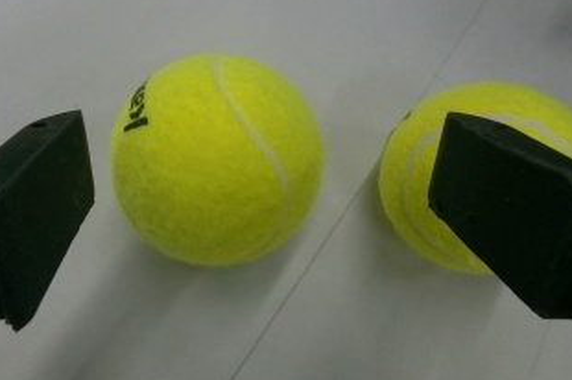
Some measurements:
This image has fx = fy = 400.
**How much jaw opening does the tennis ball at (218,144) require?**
Approximately 2.3 in.

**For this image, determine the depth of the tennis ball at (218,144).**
Approximately 3.9 in.

